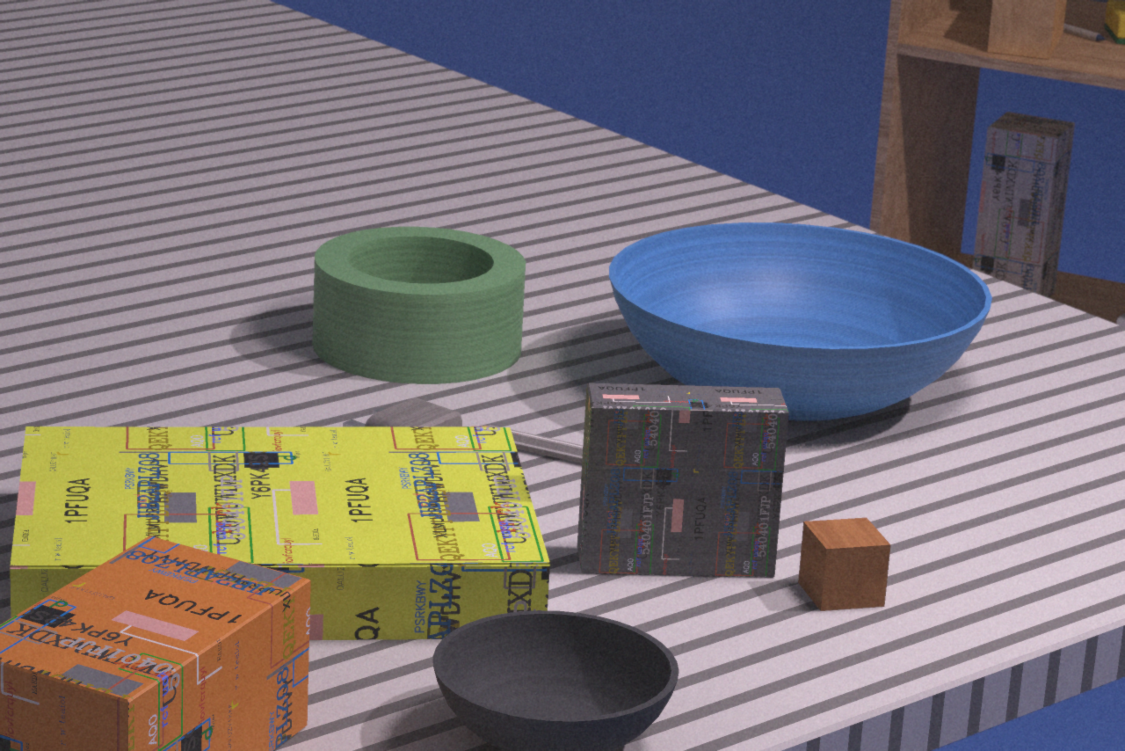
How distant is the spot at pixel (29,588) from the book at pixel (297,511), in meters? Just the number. 0.12
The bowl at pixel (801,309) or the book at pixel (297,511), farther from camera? bowl
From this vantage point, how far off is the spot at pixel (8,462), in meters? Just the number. 1.36
